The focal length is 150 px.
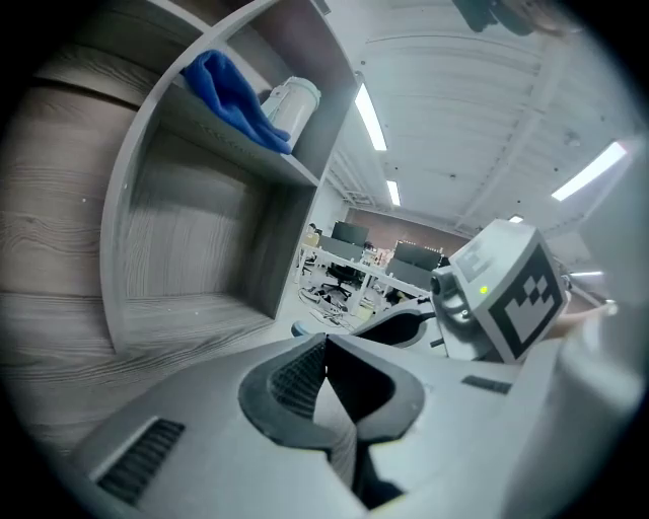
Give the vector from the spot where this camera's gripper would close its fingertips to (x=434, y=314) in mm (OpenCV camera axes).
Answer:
(94, -3, 8)

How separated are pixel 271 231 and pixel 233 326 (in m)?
0.192

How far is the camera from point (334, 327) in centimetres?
170.4

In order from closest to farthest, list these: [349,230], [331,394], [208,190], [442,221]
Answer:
[331,394]
[208,190]
[349,230]
[442,221]

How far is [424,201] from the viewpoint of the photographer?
3.411 metres

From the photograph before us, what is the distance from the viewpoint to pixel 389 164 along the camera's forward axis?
8.750 feet

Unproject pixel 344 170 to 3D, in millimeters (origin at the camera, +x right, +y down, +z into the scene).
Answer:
(511, -2145, 3349)

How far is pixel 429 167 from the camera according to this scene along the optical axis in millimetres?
2210

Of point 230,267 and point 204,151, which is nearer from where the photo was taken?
point 204,151

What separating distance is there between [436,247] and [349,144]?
140.30 inches

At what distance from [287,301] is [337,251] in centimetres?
108.4

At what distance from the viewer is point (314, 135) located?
0.869 feet

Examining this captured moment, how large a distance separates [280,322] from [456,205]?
4375 millimetres

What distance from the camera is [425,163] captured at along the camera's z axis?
217.1cm

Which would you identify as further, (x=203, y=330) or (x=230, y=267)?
(x=230, y=267)

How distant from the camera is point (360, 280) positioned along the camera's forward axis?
117.63 inches

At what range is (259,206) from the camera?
313 mm

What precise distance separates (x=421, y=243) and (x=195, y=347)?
4.929m

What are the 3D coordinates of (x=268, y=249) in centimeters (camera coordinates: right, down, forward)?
(-11.2, -2.1, 30.2)

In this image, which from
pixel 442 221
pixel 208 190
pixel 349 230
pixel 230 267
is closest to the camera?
pixel 208 190

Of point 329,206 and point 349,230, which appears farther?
point 329,206

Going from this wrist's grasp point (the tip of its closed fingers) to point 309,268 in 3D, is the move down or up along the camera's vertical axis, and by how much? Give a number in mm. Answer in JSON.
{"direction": "down", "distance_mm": 142}

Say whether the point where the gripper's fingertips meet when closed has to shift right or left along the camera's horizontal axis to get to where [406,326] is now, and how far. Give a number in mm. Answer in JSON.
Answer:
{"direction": "right", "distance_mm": 81}

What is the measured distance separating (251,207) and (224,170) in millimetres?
93

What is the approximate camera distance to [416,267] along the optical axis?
184.2cm

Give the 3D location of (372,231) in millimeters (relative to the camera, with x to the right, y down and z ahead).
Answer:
(1578, -907, 4686)

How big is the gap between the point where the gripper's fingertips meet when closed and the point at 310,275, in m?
3.388
